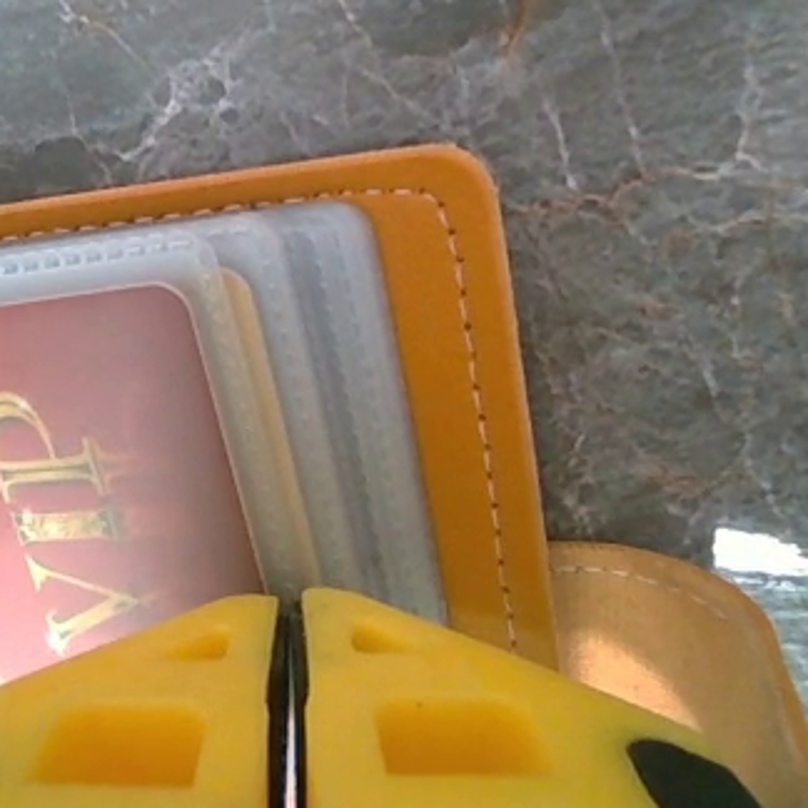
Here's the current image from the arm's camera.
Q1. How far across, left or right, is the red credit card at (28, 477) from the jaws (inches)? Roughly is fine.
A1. 1 inch left.

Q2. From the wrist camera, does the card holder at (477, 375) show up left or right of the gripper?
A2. Right.

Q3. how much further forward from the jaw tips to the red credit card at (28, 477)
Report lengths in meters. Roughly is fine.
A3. 0.01 meters.

